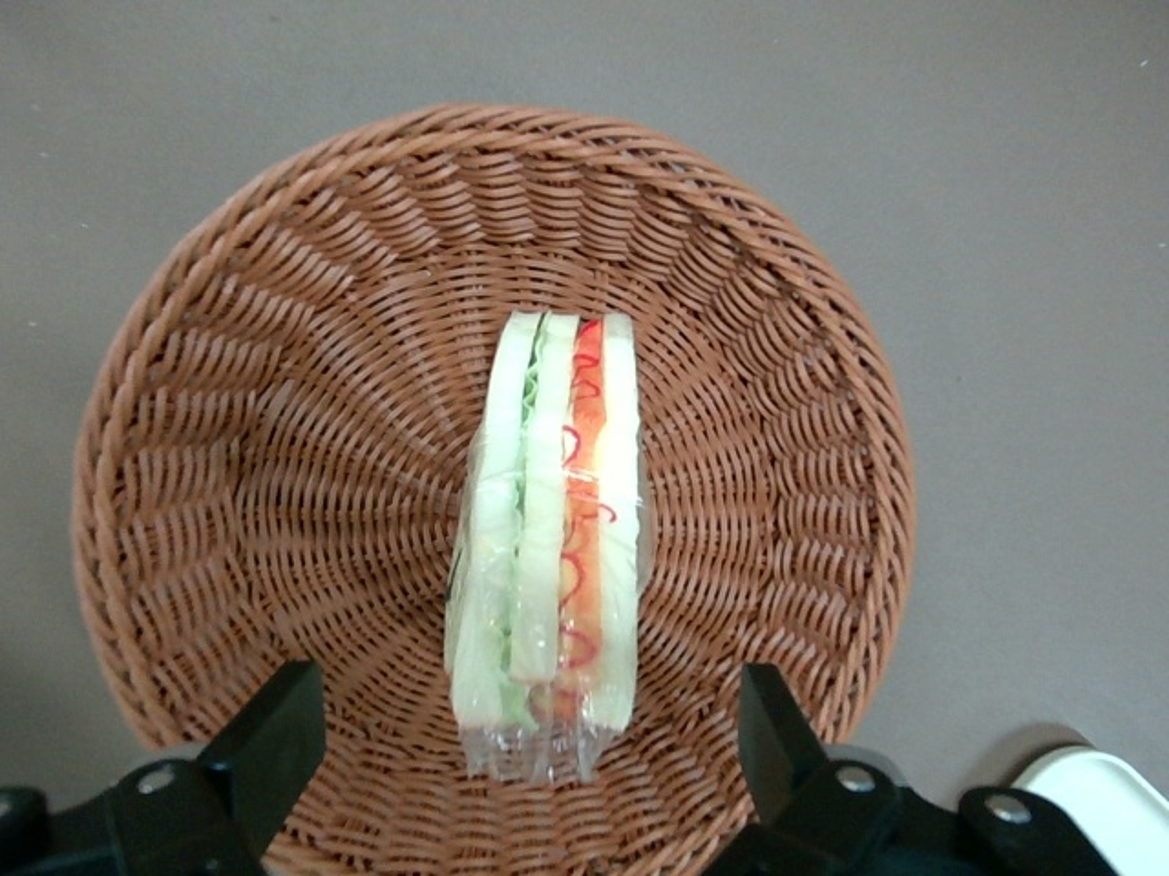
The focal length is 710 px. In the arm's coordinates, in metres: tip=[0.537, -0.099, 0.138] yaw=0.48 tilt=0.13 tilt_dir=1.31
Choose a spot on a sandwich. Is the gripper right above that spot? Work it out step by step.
Sandwich: pixel (554, 541)
Where the gripper would land: (535, 647)
Gap right in the picture ≈ 0.006 m
Gap up in the picture ≈ 0.023 m
Picture right, in the arm's axes = (cos(yaw), sin(yaw)) = (cos(0.48), sin(0.48)) = (0.887, 0.462)
Picture up, in the arm's axes = (-sin(yaw), cos(yaw)) = (-0.462, 0.887)
Move = gap right · picture right + gap up · picture up = 0.006 · (0.887, 0.462) + 0.023 · (-0.462, 0.887) = (-0.005, 0.023) m
Target = tip + move = (0.537, -0.099) + (-0.005, 0.023) = (0.532, -0.076) m
Distance to move = √((-0.005)² + 0.023²) = 0.024 m
Lined up (within 0.02 m)? 0.024 ≥ 0.02, so no
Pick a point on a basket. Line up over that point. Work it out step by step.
Basket: pixel (240, 457)
Where the gripper would land: (535, 647)
Gap right in the picture ≈ -0.115 m
Gap up in the picture ≈ 0.042 m
Picture right, in the arm's axes = (cos(yaw), sin(yaw)) = (cos(0.48), sin(0.48)) = (0.887, 0.462)
Picture up, in the arm's axes = (-sin(yaw), cos(yaw)) = (-0.462, 0.887)
Move = gap right · picture right + gap up · picture up = -0.115 · (0.887, 0.462) + 0.042 · (-0.462, 0.887) = (-0.121, -0.016) m
Target = tip + move = (0.537, -0.099) + (-0.121, -0.016) = (0.416, -0.115) m
Distance to move = √((-0.121)² + (-0.016)²) = 0.122 m
Already lined up (within 0.02 m)? 0.122 ≥ 0.02, so no
